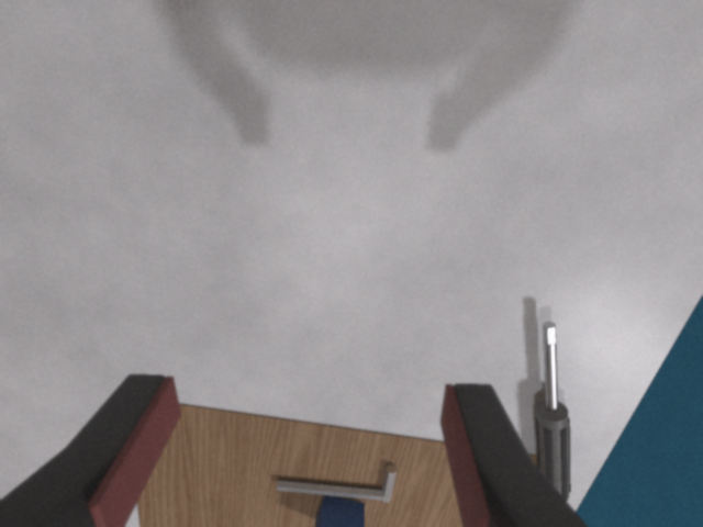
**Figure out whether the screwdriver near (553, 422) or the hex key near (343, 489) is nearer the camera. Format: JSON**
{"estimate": "screwdriver"}

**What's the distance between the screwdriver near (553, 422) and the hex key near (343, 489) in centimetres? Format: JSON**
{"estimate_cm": 13.7}

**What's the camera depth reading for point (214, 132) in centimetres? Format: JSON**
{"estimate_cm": 18.1}

